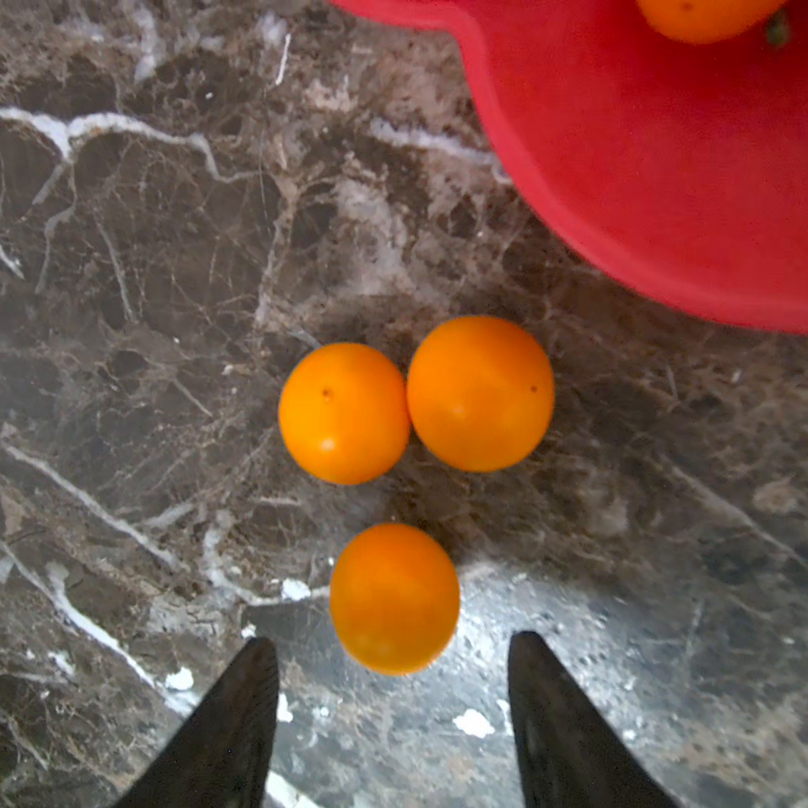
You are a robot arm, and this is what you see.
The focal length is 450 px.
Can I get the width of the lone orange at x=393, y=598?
3 cm
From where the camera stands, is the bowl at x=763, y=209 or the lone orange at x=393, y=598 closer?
the bowl
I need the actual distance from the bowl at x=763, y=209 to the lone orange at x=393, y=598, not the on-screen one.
10 cm
